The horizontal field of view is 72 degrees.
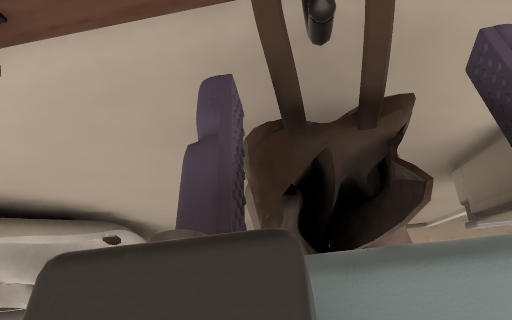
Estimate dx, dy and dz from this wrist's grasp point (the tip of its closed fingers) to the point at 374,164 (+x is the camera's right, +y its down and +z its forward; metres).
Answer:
(0.064, 0.025, 0.057)

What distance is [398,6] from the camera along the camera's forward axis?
196 millimetres

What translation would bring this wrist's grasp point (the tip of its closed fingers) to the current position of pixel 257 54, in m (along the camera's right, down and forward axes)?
(0.006, -0.045, 0.110)

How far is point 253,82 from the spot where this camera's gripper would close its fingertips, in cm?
14.8

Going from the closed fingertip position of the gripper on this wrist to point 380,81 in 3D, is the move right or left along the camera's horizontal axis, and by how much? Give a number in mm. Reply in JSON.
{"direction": "right", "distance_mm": 45}

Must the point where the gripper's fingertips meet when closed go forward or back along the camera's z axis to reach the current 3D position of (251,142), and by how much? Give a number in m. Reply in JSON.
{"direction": "forward", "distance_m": 0.023}

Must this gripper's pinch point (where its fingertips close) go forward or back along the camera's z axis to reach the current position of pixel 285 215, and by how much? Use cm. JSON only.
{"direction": "forward", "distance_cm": 5.6}

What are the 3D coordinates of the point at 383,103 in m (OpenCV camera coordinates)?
(0.047, -0.021, 0.128)

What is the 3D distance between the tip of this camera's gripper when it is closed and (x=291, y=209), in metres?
0.087

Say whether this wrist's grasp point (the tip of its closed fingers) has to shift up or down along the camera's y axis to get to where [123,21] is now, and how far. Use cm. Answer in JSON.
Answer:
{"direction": "up", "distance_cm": 4.0}

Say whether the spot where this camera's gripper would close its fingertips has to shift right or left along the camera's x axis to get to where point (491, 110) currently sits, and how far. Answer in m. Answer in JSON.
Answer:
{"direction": "right", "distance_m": 0.073}

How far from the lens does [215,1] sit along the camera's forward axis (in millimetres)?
154

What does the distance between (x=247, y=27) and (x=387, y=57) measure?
11.4 cm

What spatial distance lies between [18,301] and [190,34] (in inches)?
24.31

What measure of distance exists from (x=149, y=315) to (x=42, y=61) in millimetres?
228

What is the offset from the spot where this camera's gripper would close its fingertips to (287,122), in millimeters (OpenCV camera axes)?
(17, 10, 9)

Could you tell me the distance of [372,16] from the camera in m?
0.100

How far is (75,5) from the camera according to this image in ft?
0.488

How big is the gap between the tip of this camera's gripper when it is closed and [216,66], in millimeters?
127

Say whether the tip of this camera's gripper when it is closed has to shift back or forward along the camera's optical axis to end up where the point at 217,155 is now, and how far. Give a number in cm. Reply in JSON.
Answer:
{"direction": "back", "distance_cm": 2.6}
